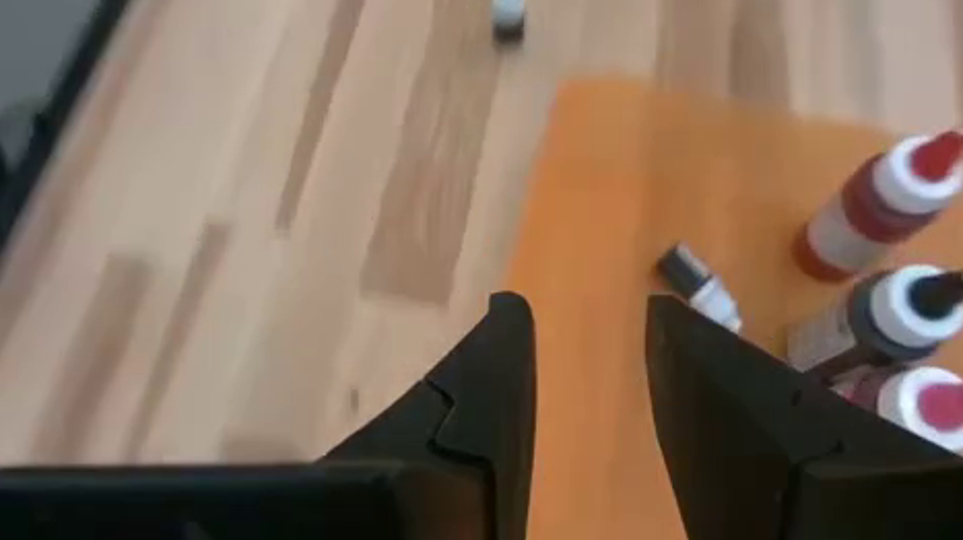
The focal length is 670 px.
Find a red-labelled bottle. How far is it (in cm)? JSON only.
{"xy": [906, 182], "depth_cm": 25.0}
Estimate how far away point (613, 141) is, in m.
0.370
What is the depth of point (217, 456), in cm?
30.3
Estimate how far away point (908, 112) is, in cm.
37.8
